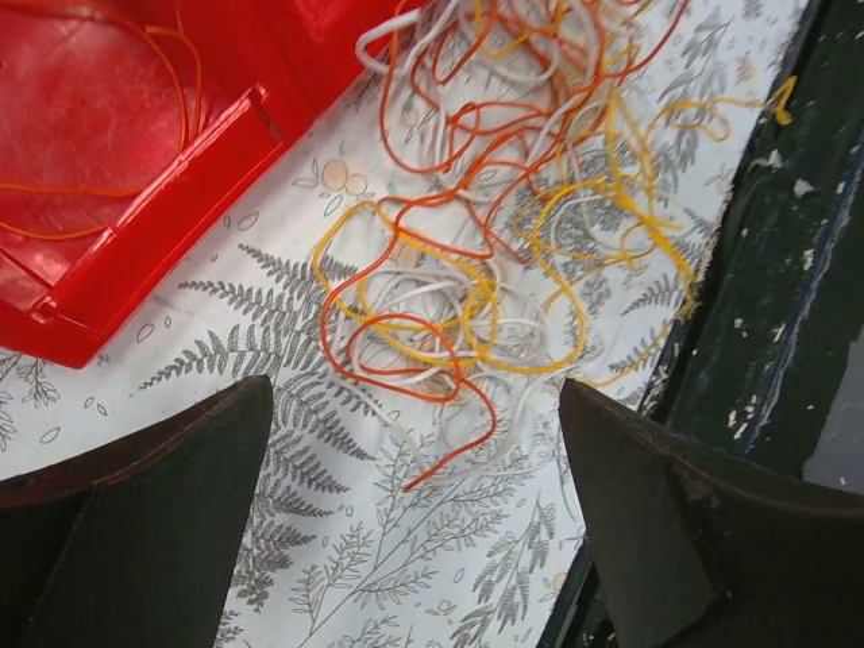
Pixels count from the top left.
Along the gripper's pointing direction, would the red tray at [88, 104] lie beyond a 8 cm advance?
Answer: yes
quick check: the red tray left or right of the tool tip
Answer: left
